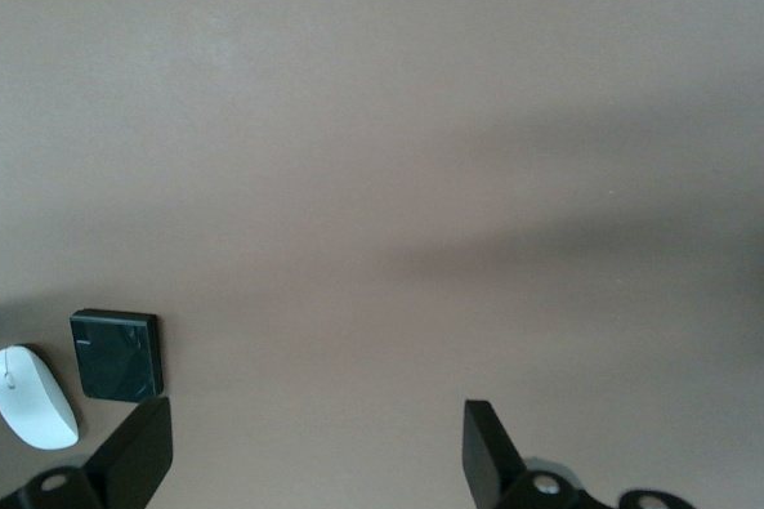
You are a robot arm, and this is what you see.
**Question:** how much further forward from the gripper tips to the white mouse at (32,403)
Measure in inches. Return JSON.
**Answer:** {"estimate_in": 11.3}

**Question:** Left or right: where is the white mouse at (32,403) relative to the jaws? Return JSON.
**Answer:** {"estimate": "left"}

